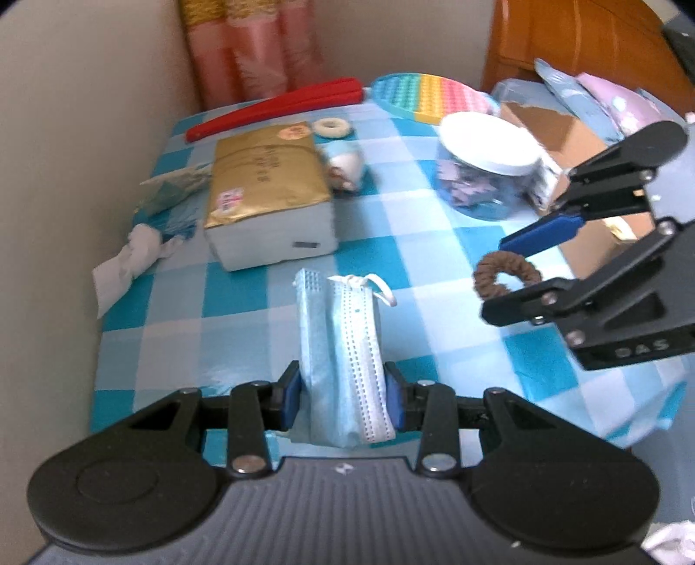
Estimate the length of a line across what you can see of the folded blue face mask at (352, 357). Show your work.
True size: about 3.4 cm
Edge pixels: (301, 359), (381, 356)
Apparent size = sqrt((381 - 301)^2 + (359 - 356)^2) = 80 px
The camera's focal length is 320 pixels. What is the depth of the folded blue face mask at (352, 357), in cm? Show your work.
Distance = focal length * true size / apparent size = 320 * 3.4 / 80 = 13.6 cm
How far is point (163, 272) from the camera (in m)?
0.27
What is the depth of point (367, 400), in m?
0.13
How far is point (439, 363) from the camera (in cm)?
21.5
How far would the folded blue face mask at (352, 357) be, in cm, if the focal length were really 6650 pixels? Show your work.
Distance = focal length * true size / apparent size = 6650 * 3.4 / 80 = 282.6 cm
